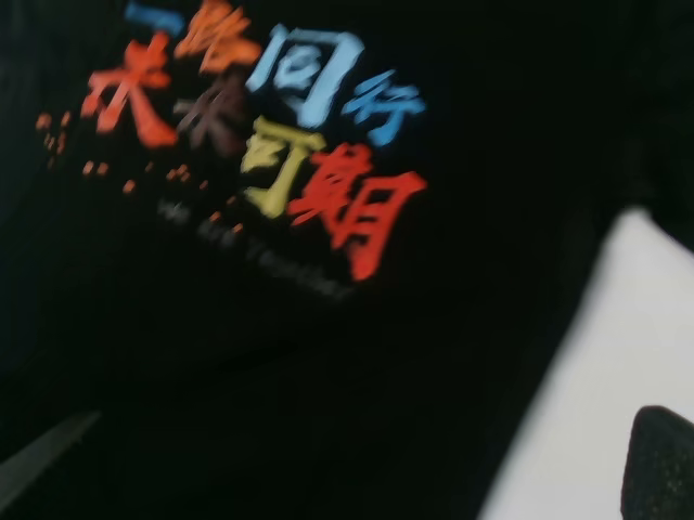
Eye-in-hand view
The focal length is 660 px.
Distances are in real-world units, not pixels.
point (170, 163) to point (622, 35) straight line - 282 millimeters
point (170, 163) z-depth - 406 millimeters
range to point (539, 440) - 355 millimeters
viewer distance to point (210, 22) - 415 millimeters
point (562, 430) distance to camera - 355 millimeters
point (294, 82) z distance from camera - 406 millimeters
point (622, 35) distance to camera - 397 millimeters
